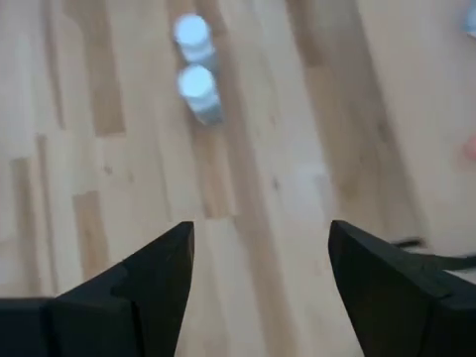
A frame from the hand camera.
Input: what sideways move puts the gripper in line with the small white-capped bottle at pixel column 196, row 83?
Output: 2.1 in left
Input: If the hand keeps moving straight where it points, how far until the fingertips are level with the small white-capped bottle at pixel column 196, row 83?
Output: 11.7 in
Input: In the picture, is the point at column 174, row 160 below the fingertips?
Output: no
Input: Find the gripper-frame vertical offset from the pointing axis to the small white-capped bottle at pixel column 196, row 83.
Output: 1.2 in up
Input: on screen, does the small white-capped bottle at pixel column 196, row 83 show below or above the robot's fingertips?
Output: above
